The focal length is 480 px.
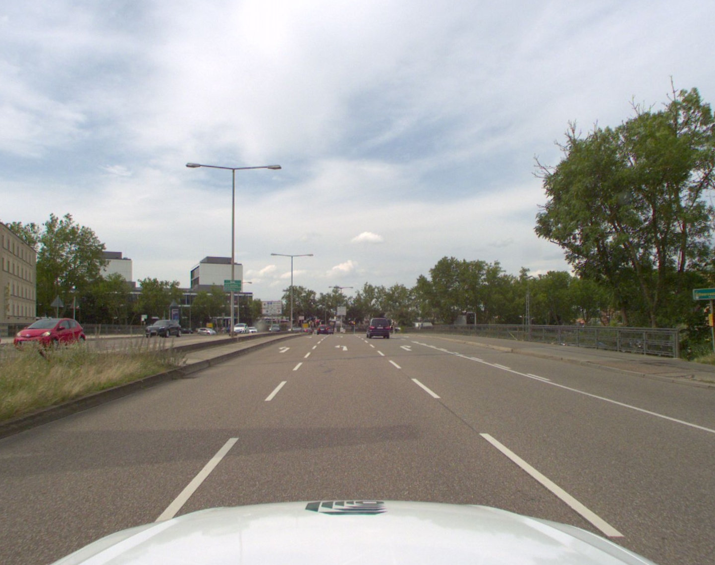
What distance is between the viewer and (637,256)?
2111cm

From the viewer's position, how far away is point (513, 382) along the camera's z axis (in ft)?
38.7

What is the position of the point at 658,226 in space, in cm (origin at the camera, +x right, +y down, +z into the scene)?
(1127, -200, 1880)

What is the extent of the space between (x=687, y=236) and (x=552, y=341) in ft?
29.9

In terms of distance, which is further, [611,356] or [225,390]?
[611,356]

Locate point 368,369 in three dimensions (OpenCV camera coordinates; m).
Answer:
(0.29, 2.69, 14.68)

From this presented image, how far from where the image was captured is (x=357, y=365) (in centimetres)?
1615

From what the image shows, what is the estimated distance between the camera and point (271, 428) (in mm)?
6809

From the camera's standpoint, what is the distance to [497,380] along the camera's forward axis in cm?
1212

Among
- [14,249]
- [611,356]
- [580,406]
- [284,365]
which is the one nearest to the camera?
[580,406]

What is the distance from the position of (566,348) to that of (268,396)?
58.1 feet

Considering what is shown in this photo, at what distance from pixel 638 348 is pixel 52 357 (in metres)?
22.4

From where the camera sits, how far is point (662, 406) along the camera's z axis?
8.85 meters

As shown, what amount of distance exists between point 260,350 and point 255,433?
62.9 ft

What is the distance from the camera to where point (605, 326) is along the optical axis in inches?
866

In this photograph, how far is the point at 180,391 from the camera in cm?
1067

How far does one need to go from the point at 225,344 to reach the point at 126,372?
1386 cm

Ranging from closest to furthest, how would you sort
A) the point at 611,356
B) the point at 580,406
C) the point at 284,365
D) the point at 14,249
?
1. the point at 580,406
2. the point at 284,365
3. the point at 611,356
4. the point at 14,249

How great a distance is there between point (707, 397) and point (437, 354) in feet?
37.5

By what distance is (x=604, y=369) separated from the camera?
15.6 m

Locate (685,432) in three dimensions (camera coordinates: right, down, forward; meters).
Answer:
(4.49, 2.06, 6.68)

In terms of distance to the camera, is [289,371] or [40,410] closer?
[40,410]

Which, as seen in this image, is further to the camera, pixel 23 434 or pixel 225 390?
pixel 225 390
